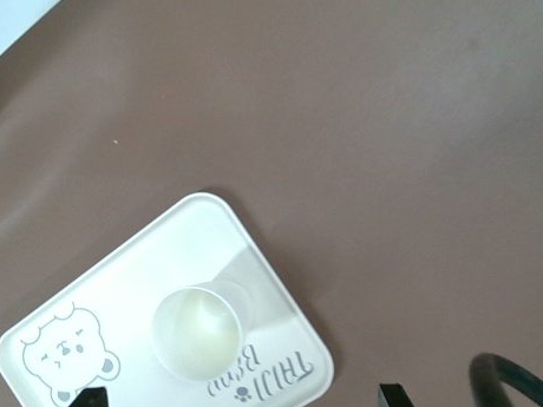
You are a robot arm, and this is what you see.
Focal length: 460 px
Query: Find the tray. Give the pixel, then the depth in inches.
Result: [105, 294], 17.9 in
